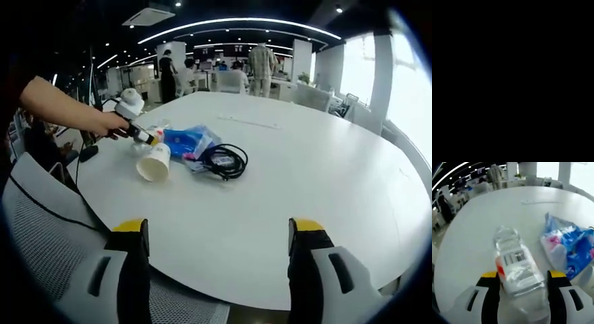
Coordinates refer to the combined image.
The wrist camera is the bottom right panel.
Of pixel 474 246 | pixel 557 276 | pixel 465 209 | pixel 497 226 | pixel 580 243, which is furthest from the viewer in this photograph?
pixel 465 209

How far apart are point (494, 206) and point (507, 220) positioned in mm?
154

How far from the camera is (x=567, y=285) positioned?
0.050m

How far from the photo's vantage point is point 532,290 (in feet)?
0.320

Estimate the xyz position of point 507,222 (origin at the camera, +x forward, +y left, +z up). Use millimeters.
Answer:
(218, 18, 64)

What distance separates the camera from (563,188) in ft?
3.092

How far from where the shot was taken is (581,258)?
0.289ft

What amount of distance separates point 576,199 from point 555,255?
2.625 ft

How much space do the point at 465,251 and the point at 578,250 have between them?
271 millimetres

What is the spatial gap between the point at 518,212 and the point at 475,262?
0.215 metres

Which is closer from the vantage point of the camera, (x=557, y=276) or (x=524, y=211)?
(x=557, y=276)

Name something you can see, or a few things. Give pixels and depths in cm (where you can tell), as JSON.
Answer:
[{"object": "white table", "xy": [479, 223], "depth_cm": 24.1}, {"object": "clear plastic bottle", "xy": [517, 265]}]

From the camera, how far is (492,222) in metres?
0.229

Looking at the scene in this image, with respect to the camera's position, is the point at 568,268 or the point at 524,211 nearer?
the point at 568,268

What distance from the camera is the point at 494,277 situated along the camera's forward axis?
9.2cm

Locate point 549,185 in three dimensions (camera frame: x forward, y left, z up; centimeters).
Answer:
(145.6, -105.4, 179.2)

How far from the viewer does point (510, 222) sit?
21.4 cm

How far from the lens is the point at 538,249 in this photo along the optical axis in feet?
0.478
